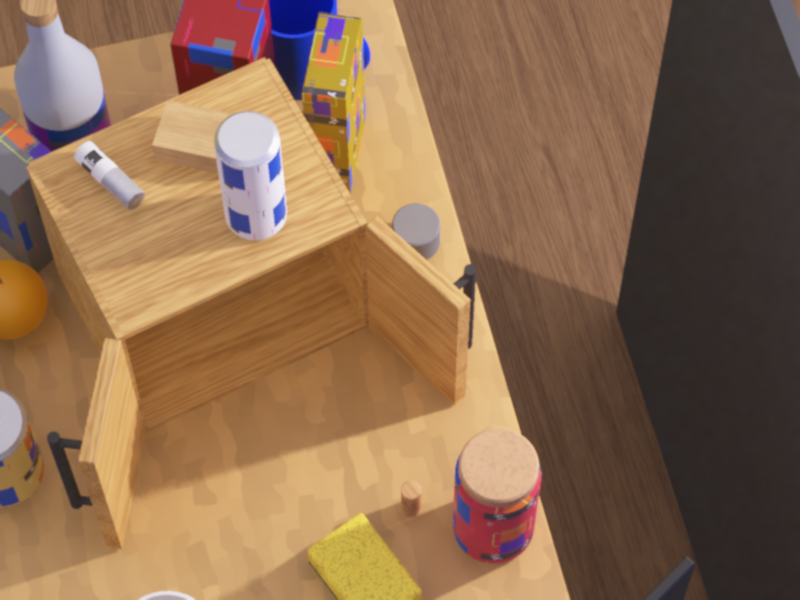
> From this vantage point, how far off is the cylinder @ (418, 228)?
2.16 m.
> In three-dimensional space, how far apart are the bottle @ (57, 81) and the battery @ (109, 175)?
0.11 m.
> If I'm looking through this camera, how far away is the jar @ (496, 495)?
1.92 m.
